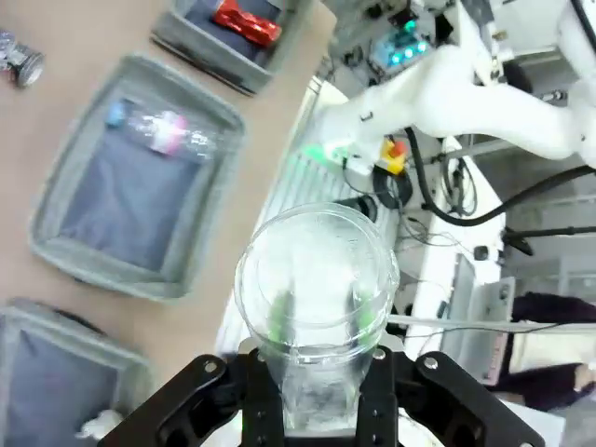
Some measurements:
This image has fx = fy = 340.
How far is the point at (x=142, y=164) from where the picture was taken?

44.1 cm or so.

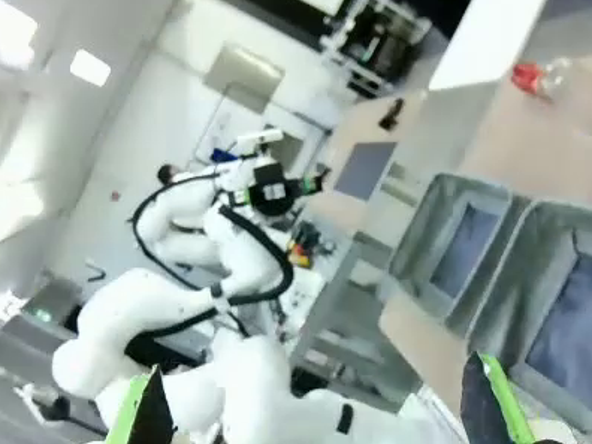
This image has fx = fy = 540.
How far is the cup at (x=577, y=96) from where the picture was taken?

66.8 cm or so.

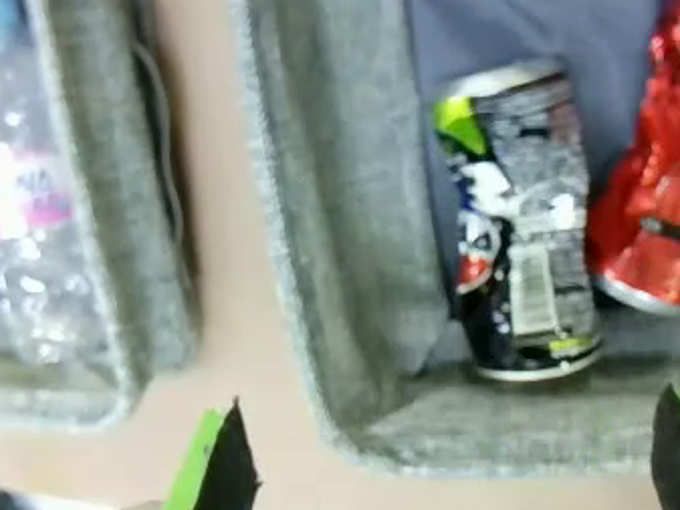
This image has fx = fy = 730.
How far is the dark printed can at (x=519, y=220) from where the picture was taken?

24.7 cm or so.

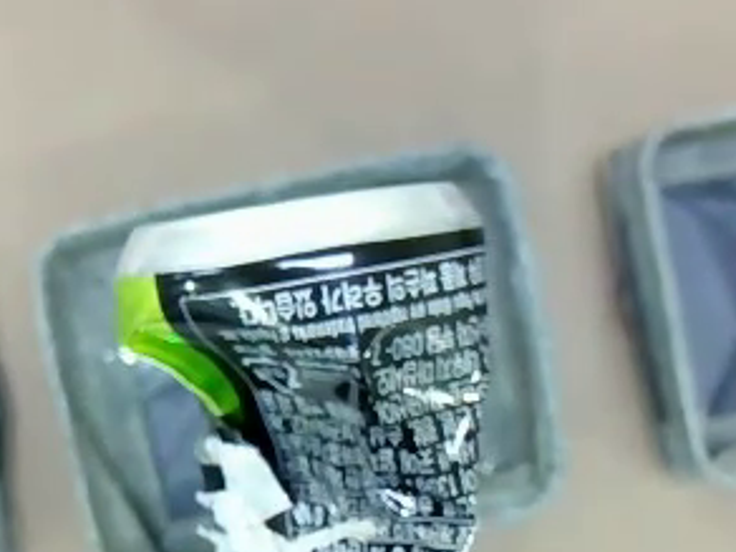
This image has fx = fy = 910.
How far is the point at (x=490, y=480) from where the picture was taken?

56.3 cm or so.

